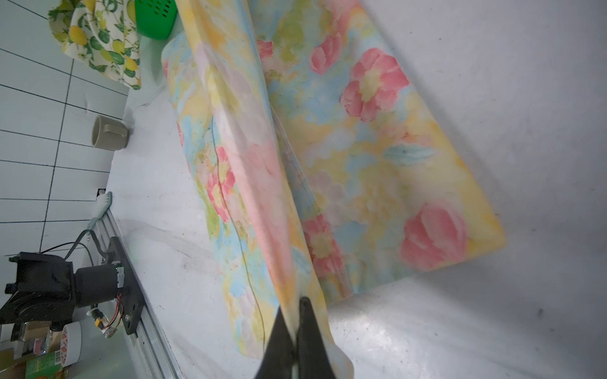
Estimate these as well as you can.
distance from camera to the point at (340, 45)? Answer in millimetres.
166 mm
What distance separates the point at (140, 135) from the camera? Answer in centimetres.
43.8 cm
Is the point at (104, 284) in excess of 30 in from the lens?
no
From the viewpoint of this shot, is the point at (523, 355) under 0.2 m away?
yes
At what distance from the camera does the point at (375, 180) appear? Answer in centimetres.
14.3 cm
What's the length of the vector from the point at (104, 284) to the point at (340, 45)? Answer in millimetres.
501 mm
